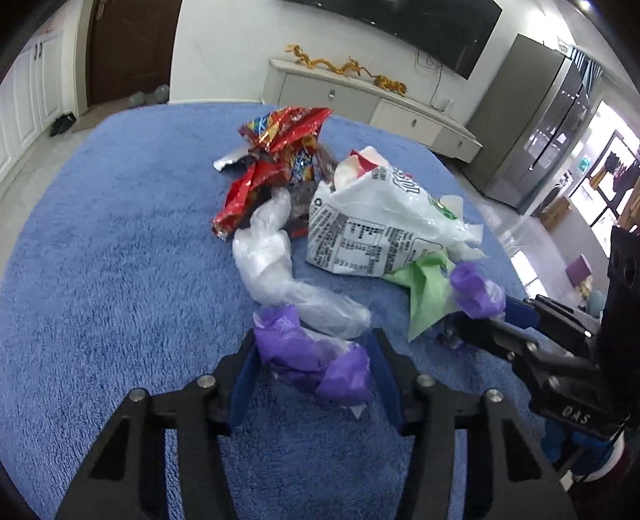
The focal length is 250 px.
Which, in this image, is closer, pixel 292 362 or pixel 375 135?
pixel 292 362

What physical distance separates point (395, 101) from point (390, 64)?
36.4 centimetres

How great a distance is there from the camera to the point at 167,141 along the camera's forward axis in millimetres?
211

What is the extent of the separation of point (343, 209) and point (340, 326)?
0.223 feet

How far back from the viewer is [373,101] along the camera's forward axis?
1190 mm

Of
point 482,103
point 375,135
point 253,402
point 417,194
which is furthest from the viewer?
point 482,103

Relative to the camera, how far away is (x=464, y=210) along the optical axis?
302 mm

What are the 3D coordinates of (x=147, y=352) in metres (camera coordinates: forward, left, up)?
(0.103, 0.091, -0.044)

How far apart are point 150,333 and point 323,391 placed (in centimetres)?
9.8

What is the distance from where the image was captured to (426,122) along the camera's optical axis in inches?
54.02

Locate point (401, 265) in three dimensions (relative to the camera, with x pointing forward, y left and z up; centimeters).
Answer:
(15.4, -5.6, 0.3)

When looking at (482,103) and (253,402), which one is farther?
(482,103)

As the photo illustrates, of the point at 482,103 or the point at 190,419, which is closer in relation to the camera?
the point at 190,419

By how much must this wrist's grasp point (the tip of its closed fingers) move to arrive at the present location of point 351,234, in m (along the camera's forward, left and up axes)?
(0.019, -0.022, 0.057)

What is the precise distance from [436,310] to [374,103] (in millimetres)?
1508

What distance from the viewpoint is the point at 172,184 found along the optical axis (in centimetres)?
17.6

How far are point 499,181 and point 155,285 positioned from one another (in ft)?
7.91

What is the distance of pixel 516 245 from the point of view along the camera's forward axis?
152.0 cm

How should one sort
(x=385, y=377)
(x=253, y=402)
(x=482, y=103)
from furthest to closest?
1. (x=482, y=103)
2. (x=253, y=402)
3. (x=385, y=377)

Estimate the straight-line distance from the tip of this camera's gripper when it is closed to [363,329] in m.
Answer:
0.03

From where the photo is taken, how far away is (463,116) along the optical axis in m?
1.65

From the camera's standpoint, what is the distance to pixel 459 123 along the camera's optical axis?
1714 mm

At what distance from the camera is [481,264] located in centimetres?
23.9

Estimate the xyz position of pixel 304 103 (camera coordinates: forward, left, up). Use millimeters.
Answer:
(1117, 61, 910)

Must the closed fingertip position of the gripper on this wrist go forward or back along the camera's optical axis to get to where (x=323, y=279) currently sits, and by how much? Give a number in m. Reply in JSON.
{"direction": "forward", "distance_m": 0.036}

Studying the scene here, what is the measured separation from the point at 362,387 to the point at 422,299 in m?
0.07

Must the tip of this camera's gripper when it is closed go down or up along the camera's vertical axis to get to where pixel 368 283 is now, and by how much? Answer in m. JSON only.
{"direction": "up", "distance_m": 0.025}
